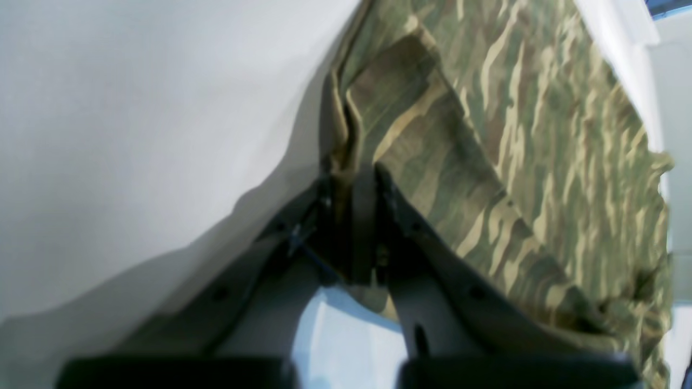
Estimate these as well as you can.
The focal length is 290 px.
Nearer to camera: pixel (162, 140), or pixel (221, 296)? pixel (221, 296)
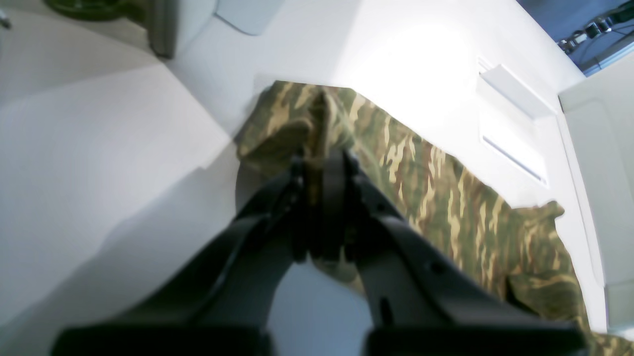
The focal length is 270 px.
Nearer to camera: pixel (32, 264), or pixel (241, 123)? pixel (32, 264)
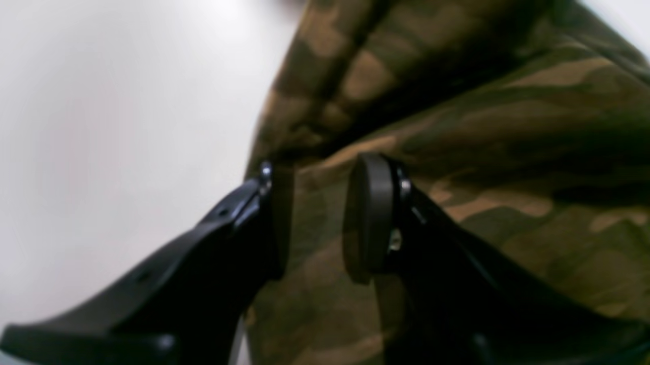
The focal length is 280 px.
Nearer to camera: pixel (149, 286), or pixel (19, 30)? pixel (149, 286)
